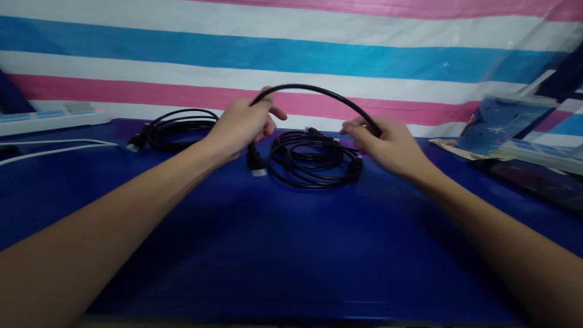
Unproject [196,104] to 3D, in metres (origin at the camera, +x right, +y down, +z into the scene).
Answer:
(-0.226, -0.190, 0.448)

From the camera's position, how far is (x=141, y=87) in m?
0.414

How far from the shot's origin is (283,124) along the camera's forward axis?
428mm

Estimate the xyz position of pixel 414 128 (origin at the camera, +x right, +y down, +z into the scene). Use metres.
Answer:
(0.314, -0.118, 0.457)

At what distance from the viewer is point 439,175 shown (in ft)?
0.585

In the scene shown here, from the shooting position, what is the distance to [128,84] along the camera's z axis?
41.0 cm

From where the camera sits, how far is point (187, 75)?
0.403m

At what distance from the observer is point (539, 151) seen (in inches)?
14.29

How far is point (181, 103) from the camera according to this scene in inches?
17.74

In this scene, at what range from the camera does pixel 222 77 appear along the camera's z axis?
1.330 feet

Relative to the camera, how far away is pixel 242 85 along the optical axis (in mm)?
404
